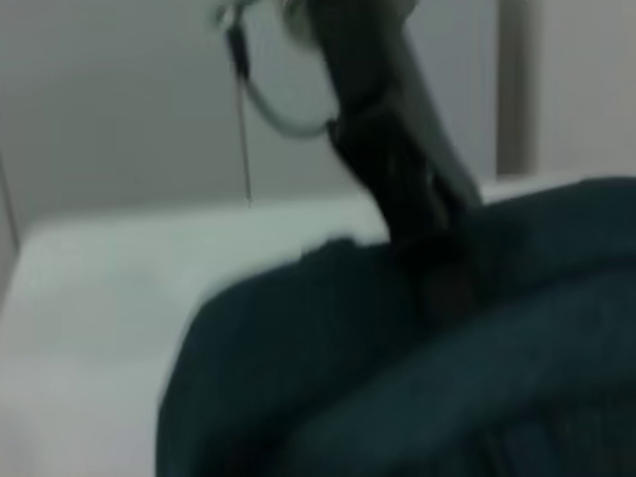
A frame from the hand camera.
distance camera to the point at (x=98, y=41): 1.63 meters.
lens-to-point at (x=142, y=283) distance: 0.75 meters.
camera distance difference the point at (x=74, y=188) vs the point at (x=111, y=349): 1.07 meters.
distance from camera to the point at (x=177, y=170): 1.74 meters.
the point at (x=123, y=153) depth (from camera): 1.71 meters.
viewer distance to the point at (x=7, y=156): 1.70 meters.
